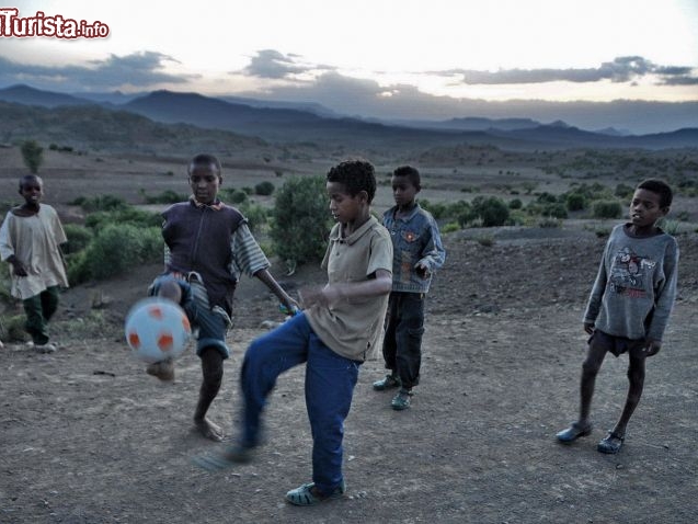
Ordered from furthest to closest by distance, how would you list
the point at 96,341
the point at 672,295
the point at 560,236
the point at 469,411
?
the point at 560,236
the point at 96,341
the point at 469,411
the point at 672,295

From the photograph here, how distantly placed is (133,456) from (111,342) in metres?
3.39

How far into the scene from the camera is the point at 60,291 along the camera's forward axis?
1281cm

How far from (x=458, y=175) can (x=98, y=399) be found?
2291 inches

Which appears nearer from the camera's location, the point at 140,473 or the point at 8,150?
the point at 140,473

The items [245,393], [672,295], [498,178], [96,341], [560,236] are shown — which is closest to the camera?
[245,393]

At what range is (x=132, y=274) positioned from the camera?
44.0 ft

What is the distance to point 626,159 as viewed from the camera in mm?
77429

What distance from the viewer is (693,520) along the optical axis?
141 inches

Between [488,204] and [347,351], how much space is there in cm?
1612

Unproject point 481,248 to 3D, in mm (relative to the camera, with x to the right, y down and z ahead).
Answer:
(2694, -279, 13119)

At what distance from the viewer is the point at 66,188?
112 ft

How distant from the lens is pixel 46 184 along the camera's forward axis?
34050mm

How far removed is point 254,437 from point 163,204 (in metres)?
28.7

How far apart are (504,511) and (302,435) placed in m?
1.54

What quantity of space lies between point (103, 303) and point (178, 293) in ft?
27.7

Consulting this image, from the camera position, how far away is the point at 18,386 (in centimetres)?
546

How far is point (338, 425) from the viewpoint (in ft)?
11.2

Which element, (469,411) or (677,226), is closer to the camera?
(469,411)

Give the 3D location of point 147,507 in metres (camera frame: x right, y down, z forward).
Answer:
(-1.11, 1.35, 3.53)

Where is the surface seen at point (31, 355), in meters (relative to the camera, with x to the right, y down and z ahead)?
(-3.23, 0.95, 6.50)

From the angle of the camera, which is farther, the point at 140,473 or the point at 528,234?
the point at 528,234

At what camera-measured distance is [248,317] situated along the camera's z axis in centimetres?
936
